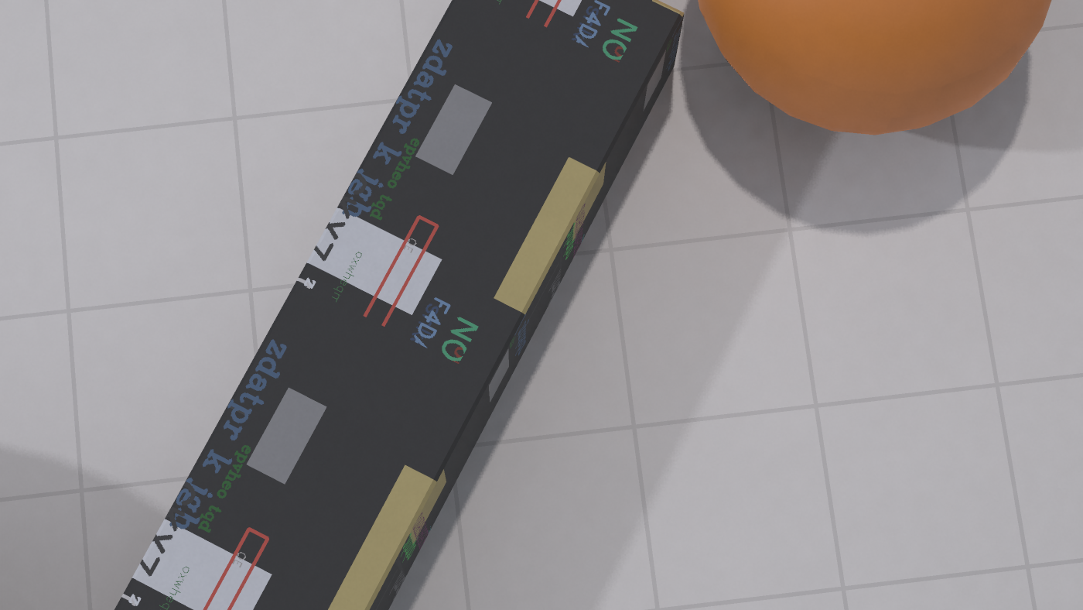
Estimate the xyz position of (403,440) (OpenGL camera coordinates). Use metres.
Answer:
(-0.029, -0.029, -0.483)

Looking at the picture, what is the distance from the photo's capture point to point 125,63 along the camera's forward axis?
54.1 cm

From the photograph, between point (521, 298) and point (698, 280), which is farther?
point (698, 280)

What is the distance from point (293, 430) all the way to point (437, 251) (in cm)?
4.9

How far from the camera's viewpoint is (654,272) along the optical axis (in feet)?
1.738

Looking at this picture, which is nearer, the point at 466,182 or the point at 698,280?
the point at 466,182

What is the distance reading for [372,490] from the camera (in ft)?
1.575

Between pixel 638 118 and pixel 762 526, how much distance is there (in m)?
0.096

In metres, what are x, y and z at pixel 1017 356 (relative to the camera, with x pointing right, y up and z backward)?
(0.109, -0.012, -0.526)

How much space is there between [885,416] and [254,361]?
0.145 metres

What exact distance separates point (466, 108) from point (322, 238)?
4.3 cm

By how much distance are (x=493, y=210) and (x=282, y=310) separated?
0.164ft

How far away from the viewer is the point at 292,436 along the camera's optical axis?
1.583 ft

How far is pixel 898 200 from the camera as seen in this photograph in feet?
1.753

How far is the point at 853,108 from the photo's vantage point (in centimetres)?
49.3

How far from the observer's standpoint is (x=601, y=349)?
20.69 inches

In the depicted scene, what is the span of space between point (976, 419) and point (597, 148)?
109 mm

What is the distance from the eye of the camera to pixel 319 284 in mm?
490

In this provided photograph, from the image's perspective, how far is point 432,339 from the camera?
488mm

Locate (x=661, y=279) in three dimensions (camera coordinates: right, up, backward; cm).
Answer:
(2.8, 0.6, -52.9)

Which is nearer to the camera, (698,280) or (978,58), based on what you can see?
(978,58)
